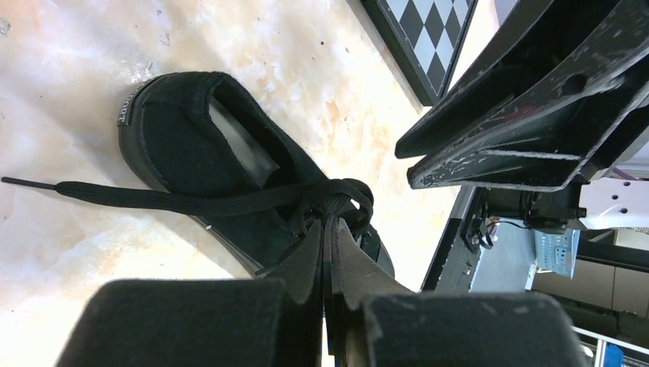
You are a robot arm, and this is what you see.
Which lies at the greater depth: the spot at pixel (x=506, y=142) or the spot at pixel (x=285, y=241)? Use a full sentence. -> Comparing how far the spot at pixel (x=506, y=142) and the spot at pixel (x=285, y=241) are from the camera, the farther is the spot at pixel (x=285, y=241).
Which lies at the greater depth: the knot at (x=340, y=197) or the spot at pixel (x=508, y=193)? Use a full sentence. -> Comparing how far the knot at (x=340, y=197) and the spot at pixel (x=508, y=193) are from the camera, the farther is the spot at pixel (x=508, y=193).
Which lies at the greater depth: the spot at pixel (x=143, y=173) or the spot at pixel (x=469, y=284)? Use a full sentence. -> Comparing how far the spot at pixel (x=143, y=173) and the spot at pixel (x=469, y=284) are from the camera, the farther is the spot at pixel (x=469, y=284).
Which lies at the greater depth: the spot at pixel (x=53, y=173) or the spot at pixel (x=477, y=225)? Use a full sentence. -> Comparing how far the spot at pixel (x=53, y=173) and the spot at pixel (x=477, y=225) are from the camera, the farther is the spot at pixel (x=477, y=225).
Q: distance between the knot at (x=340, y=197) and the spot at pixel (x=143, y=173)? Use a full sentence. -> In the real scene, the knot at (x=340, y=197) and the spot at pixel (x=143, y=173) are separated by 9.9 cm, point to point.
